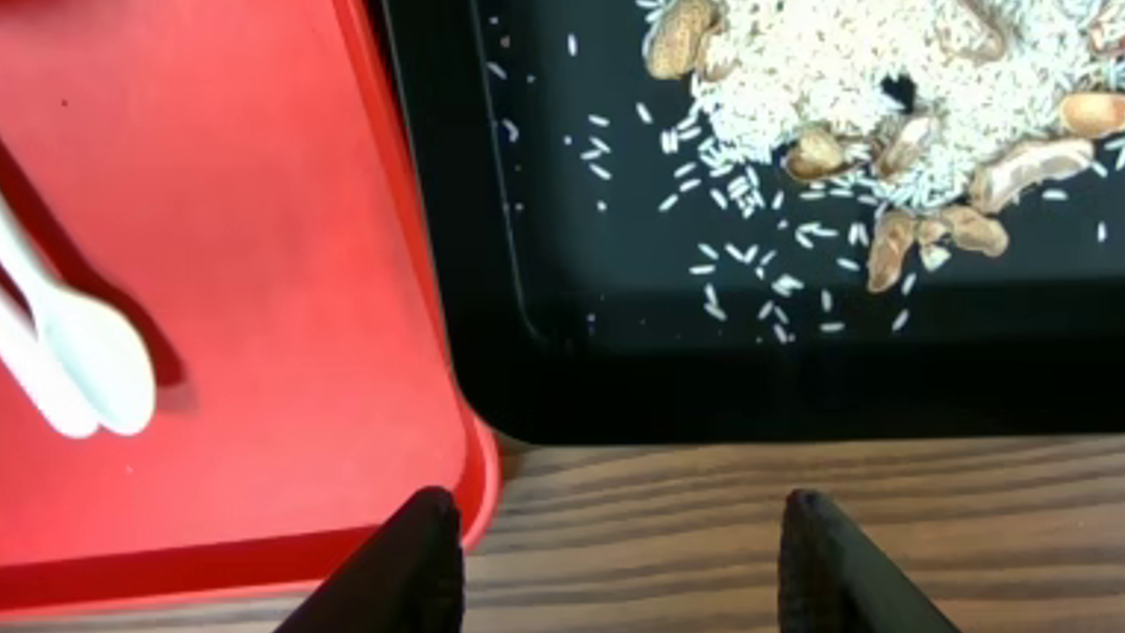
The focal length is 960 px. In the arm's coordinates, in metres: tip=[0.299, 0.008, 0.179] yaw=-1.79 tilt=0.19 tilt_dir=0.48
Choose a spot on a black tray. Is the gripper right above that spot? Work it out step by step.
Black tray: pixel (1044, 345)
Where the gripper would land: (700, 125)
Offset right in the picture ≈ 0.101 m
Offset up in the picture ≈ -0.061 m
Picture right, in the arm's axes = (cos(yaw), sin(yaw)) = (cos(-1.79), sin(-1.79)) = (-0.217, -0.976)
Picture up, in the arm's axes = (-sin(yaw), cos(yaw)) = (0.976, -0.217)
Move = offset right * picture right + offset up * picture up = 0.101 * (-0.217, -0.976) + (-0.061) * (0.976, -0.217) = (-0.081, -0.085) m
Target = tip + move = (0.299, 0.008) + (-0.081, -0.085) = (0.218, -0.077) m
Distance to move = sqrt((-0.081)^2 + (-0.085)^2) = 0.117 m
Lined up (within 0.02 m)? 0.117 >= 0.02, so no
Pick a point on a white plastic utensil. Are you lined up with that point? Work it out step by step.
White plastic utensil: pixel (86, 334)
Where the gripper would land: (700, 125)
Offset right in the picture ≈ -0.200 m
Offset up in the picture ≈ -0.078 m
Picture right, in the arm's axes = (cos(yaw), sin(yaw)) = (cos(-1.79), sin(-1.79)) = (-0.217, -0.976)
Picture up, in the arm's axes = (-sin(yaw), cos(yaw)) = (0.976, -0.217)
Move = offset right * picture right + offset up * picture up = -0.200 * (-0.217, -0.976) + (-0.078) * (0.976, -0.217) = (-0.033, 0.212) m
Target = tip + move = (0.299, 0.008) + (-0.033, 0.212) = (0.266, 0.220) m
Distance to move = sqrt((-0.033)^2 + 0.212^2) = 0.215 m
Lined up (within 0.02 m)? 0.215 >= 0.02, so no
